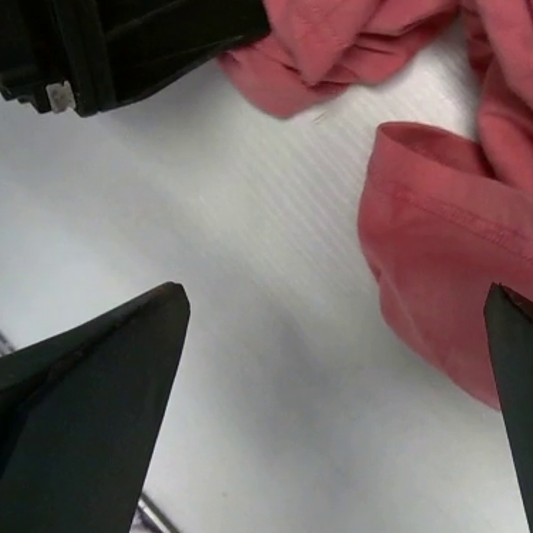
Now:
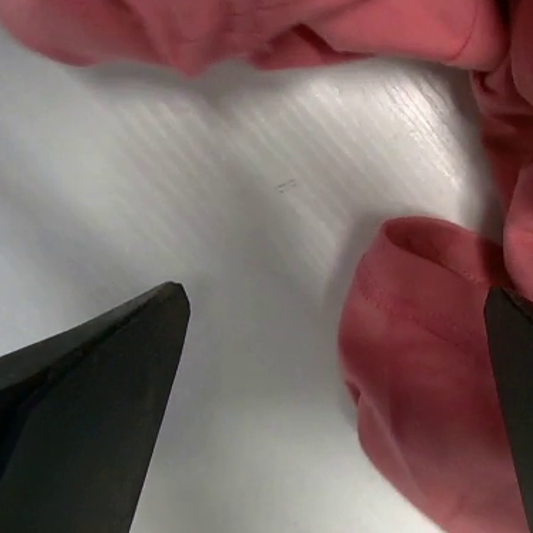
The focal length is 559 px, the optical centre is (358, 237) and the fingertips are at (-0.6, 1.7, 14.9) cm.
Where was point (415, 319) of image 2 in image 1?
[413, 201]
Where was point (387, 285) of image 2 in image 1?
[389, 176]
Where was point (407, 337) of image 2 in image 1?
[408, 218]
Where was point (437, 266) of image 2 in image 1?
[427, 159]
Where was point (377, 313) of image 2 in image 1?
[383, 200]
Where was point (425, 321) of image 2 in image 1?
[421, 202]
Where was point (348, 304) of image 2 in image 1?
[363, 197]
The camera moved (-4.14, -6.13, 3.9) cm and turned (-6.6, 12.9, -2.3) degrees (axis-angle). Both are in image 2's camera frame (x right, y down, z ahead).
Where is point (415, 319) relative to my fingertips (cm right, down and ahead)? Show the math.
Match in image 1: (413, 201)
Lens distortion: small
With the camera's turn undone = (413, 201) rotated by (6.6, -12.9, 2.3) degrees = (289, 135)
Shift in y = 135 − 319 = -184 px
Pixels from centre = 135 − 237 = -102 px
Depth = (focal length × move down − pixels from centre × move ahead) / shift = (559 × (-6.13) − (-102) × 3.9) / (-184) = (-3426.67 − (-397.8)) / (-184) = -3028.87 / (-184) = 16.5 cm
Right of the camera = (x − centre x) × depth / focal length = (415 − 358) × 16.5 / 559 = 1.7 cm
Down from the camera = (y − centre y) × depth / focal length = (319 − 237) × 16.5 / 559 = 2.4 cm
Offset = (right, down, depth) − fingertips = (1.7, 2.4, 16.5) − (-0.6, 1.7, 14.9) = (2.3, 0.7, 1.6) cm
Between the fingers? maybe
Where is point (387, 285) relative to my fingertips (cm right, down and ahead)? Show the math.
Match in image 1: (389, 176)
Lens distortion: small
With the camera's turn undone = (389, 176) rotated by (6.6, -12.9, 2.3) degrees = (265, 107)
Shift in y = 107 − 285 = -178 px
Pixels from centre = 107 − 237 = -130 px
Depth = (focal length × move down − pixels from centre × move ahead) / shift = (559 × (-6.13) − (-130) × 3.9) / (-178) = (-3426.67 − (-507)) / (-178) = -2919.67 / (-178) = 16.4 cm
Right of the camera = (x − centre x) × depth / focal length = (387 − 358) × 16.4 / 559 = 0.9 cm
Down from the camera = (y − centre y) × depth / focal length = (285 − 237) × 16.4 / 559 = 1.4 cm
Offset = (right, down, depth) − fingertips = (0.9, 1.4, 16.4) − (-0.6, 1.7, 14.9) = (1.5, -0.3, 1.5) cm
Between the fingers? maybe
